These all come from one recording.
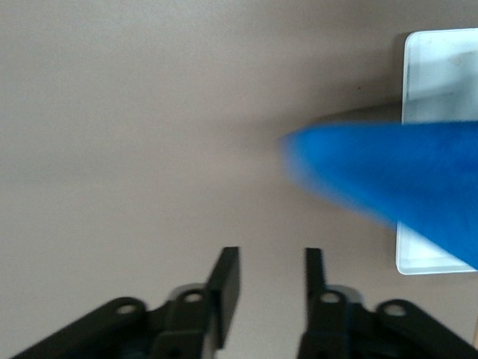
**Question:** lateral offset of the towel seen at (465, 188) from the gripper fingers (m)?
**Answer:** right: 0.116

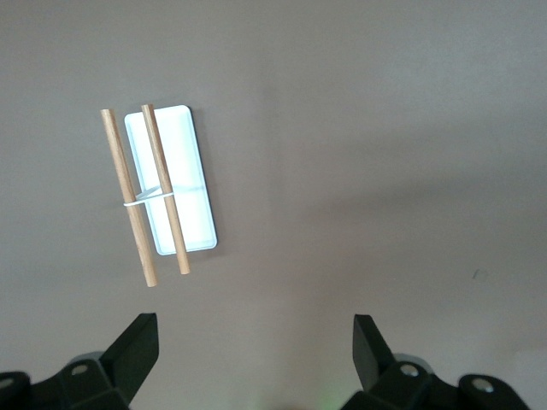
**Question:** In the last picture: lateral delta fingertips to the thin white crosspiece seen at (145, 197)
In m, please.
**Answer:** left: 0.167

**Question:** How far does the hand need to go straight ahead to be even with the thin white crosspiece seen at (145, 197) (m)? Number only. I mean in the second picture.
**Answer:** 0.289

